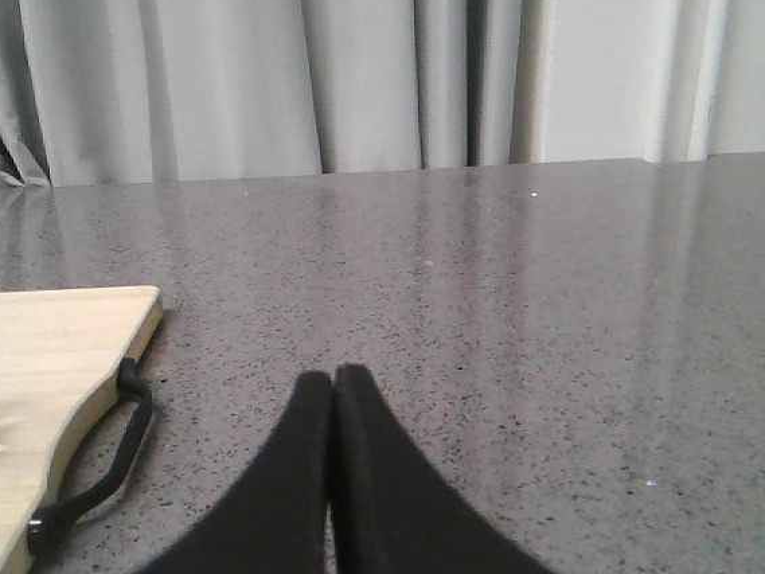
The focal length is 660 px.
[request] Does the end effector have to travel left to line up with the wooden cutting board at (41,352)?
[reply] Yes
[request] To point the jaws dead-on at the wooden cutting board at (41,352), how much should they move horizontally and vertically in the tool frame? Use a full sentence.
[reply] To center the wooden cutting board at (41,352) on the tool axis, the gripper moves 14.5 centimeters left and 9.7 centimeters down.
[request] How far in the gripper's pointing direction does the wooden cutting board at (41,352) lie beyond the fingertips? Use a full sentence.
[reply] Moving straight along its axis, the tool tip reaches the level of the wooden cutting board at (41,352) after 19.0 centimeters.
